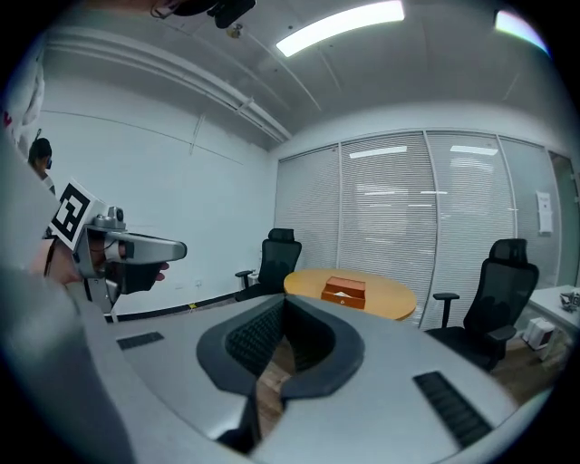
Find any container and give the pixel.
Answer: (343, 290)
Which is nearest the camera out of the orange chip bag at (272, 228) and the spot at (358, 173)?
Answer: This photo doesn't show any orange chip bag.
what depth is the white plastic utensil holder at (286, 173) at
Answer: The camera can't see the white plastic utensil holder from here.
